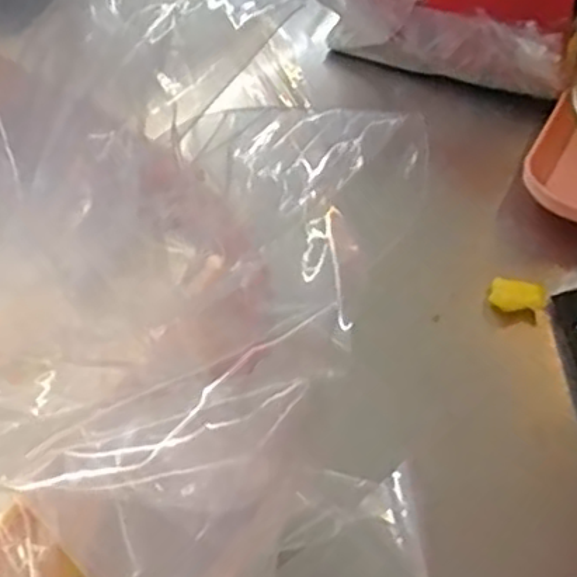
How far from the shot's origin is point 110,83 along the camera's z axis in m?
0.18

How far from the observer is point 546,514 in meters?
0.37

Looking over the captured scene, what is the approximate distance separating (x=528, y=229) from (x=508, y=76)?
125 mm

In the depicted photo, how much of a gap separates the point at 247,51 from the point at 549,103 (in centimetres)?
41.2

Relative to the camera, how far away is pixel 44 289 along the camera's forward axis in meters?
0.20

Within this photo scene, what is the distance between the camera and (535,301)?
42.1 cm

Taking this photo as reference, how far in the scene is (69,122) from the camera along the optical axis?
0.19m

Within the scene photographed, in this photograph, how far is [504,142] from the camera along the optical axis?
1.782ft

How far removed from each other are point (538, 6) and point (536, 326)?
8.96 inches

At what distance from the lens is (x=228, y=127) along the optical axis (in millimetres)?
181

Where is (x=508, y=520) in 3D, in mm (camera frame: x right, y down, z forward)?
(99, 104, 375)

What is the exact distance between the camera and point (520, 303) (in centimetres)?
42.3

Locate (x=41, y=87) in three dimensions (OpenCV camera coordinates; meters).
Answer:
(-0.055, -0.045, 0.190)

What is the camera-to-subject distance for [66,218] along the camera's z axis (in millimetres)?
202

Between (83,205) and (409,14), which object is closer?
(83,205)

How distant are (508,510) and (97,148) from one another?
266mm

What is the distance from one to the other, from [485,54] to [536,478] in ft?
0.98

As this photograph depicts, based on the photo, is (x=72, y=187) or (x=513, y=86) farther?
(x=513, y=86)

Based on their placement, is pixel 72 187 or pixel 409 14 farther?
pixel 409 14

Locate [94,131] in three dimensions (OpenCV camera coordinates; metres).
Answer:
(-0.043, -0.035, 0.191)

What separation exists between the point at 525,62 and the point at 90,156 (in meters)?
0.42
